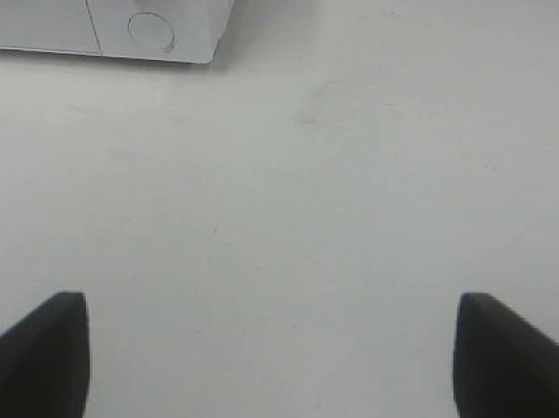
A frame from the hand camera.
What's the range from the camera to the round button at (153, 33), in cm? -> 50.3 cm
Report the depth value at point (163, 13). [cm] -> 48.6 cm
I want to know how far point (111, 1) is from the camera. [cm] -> 48.4 cm
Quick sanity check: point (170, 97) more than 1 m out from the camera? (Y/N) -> N
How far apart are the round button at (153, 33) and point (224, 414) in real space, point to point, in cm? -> 29.4 cm
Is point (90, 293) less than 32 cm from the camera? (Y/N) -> N
